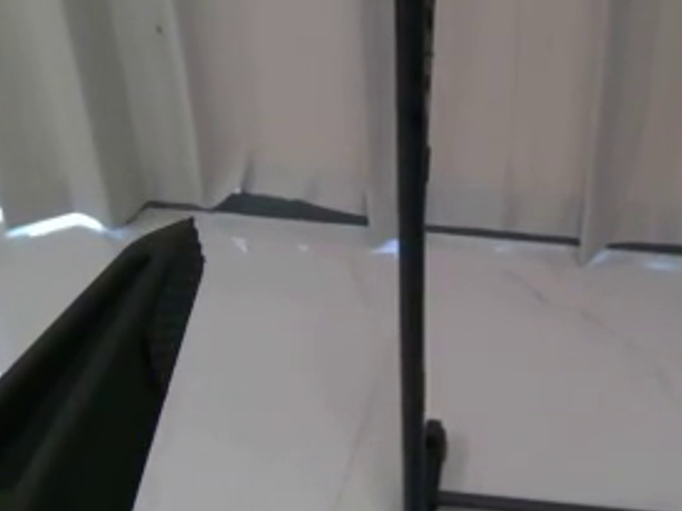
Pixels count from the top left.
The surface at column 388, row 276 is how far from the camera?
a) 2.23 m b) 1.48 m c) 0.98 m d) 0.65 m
b) 1.48 m
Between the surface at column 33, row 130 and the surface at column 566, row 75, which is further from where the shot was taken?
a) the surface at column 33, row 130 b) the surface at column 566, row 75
a) the surface at column 33, row 130
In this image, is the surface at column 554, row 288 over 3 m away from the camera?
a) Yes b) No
b) No
